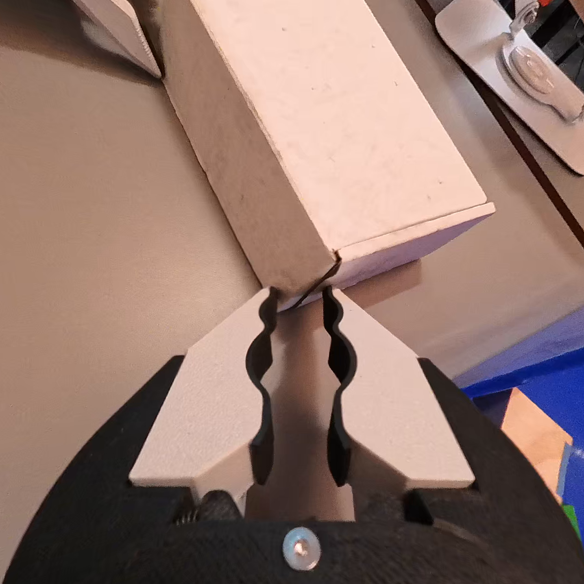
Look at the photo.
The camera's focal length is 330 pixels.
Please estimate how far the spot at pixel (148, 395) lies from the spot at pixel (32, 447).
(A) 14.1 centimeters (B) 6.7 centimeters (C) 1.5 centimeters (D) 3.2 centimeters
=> B
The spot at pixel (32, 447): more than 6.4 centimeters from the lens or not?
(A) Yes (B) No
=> A
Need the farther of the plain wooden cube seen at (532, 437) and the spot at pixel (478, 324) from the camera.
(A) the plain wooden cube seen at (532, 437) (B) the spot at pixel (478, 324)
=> B
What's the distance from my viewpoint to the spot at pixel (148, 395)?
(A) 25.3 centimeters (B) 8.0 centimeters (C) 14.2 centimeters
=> B
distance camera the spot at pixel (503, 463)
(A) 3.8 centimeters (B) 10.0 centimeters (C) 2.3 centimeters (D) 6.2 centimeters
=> D
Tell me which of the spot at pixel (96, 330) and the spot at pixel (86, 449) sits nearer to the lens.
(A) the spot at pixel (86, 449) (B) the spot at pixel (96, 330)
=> A
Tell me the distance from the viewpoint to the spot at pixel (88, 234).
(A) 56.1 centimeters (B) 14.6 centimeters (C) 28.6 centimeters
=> B
